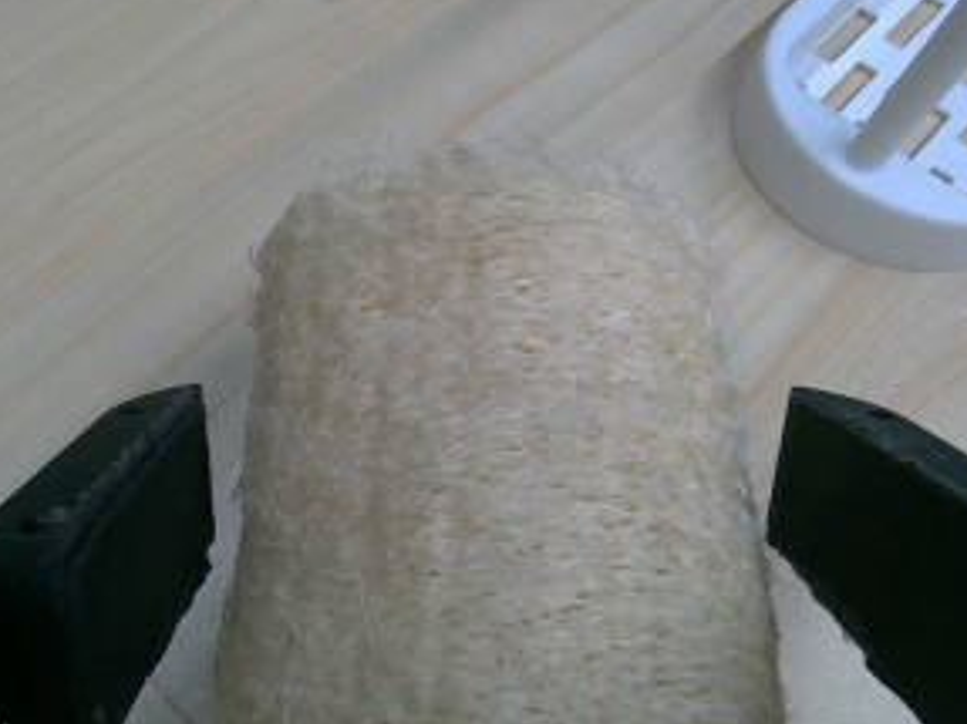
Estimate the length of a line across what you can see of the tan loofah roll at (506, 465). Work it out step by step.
True size ≈ 5.2 cm
Opposite edges: (246, 464), (737, 467)
Size in pixels = √((737 − 246)² + (467 − 464)²) = 491 px
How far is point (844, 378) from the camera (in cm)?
13.5
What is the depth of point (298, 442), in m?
0.074
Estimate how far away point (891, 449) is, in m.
0.076
